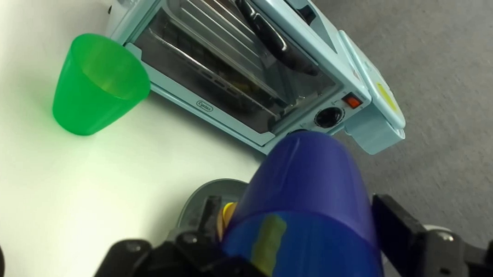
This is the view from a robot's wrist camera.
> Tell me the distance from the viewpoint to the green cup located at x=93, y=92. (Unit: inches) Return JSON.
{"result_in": 11.8}
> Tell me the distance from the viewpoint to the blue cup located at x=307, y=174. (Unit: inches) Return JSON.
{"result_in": 5.9}
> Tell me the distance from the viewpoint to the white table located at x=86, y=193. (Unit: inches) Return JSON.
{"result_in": 12.5}
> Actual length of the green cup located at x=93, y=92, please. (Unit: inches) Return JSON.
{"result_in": 3.9}
